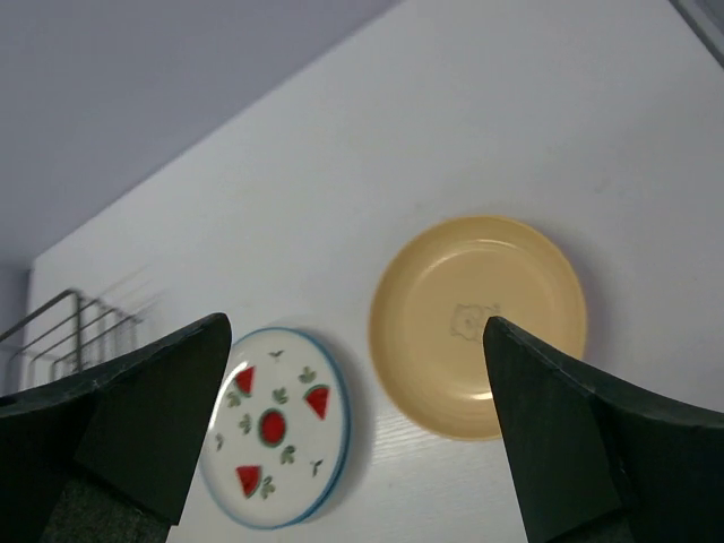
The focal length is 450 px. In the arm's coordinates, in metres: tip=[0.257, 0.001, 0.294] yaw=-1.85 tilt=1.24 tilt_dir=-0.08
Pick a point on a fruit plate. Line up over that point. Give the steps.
Fruit plate: pixel (277, 436)
Going straight down, the gripper lands at: (533, 380)
Offset right in the picture ≈ -0.272 m
Offset up in the picture ≈ -0.053 m
Picture right, in the arm's axes = (cos(yaw), sin(yaw)) = (cos(-1.85), sin(-1.85)) = (-0.276, -0.961)
Picture up, in the arm's axes = (-sin(yaw), cos(yaw)) = (0.961, -0.276)
Move = offset right · picture right + offset up · picture up = -0.272 · (-0.276, -0.961) + (-0.053) · (0.961, -0.276) = (0.024, 0.276) m
Goal = tip + move = (0.257, 0.001) + (0.024, 0.276) = (0.281, 0.277) m
Distance to move = √(0.024² + 0.276²) = 0.277 m
Lined up before the move (within 0.02 m)? 0.277 ≥ 0.02, so no
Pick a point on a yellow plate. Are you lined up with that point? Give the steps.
Yellow plate: pixel (473, 268)
Going straight down, the gripper lands at: (533, 380)
Offset right in the picture ≈ -0.042 m
Offset up in the picture ≈ 0.104 m
Picture right, in the arm's axes = (cos(yaw), sin(yaw)) = (cos(-1.85), sin(-1.85)) = (-0.276, -0.961)
Picture up, in the arm's axes = (-sin(yaw), cos(yaw)) = (0.961, -0.276)
Move = offset right · picture right + offset up · picture up = -0.042 · (-0.276, -0.961) + 0.104 · (0.961, -0.276) = (0.112, 0.012) m
Goal = tip + move = (0.257, 0.001) + (0.112, 0.012) = (0.369, 0.013) m
Distance to move = √(0.112² + 0.012²) = 0.113 m
Lined up (within 0.02 m)? 0.113 ≥ 0.02, so no
